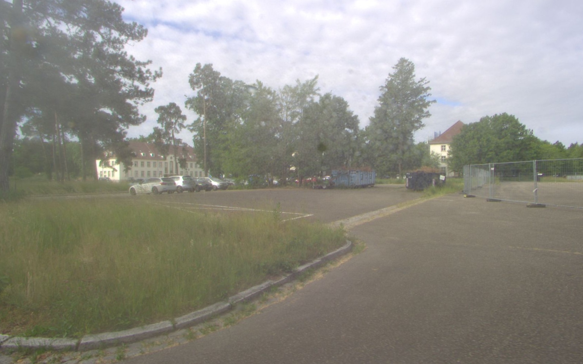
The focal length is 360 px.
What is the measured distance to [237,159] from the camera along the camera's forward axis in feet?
117

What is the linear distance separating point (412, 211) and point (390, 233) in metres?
5.87

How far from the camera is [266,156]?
33586 mm

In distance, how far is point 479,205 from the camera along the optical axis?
17.1 meters

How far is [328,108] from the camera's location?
33.1 m

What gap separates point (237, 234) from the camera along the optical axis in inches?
268

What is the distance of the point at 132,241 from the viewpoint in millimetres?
5967

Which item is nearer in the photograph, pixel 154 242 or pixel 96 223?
pixel 154 242

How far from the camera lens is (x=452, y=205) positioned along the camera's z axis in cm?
1763

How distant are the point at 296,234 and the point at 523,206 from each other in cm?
1389

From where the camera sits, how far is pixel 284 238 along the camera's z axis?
6.83 m

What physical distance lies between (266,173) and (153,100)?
51.0 ft

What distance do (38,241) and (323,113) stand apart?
28502mm

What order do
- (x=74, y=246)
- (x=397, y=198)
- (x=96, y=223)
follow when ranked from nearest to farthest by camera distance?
1. (x=74, y=246)
2. (x=96, y=223)
3. (x=397, y=198)

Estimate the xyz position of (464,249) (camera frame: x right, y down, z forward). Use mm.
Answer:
(3540, 1323, 7300)

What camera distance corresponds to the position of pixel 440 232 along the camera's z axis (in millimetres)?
9423

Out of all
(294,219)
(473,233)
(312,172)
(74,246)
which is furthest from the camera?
(312,172)

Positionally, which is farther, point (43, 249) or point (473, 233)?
point (473, 233)

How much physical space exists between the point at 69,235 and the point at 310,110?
3145 centimetres

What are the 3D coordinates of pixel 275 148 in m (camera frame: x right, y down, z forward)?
(-1.47, -2.97, 33.11)

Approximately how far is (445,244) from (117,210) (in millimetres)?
6995

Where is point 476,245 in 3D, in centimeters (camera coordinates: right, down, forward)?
(393, 130, 758)

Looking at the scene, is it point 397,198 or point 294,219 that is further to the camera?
point 397,198
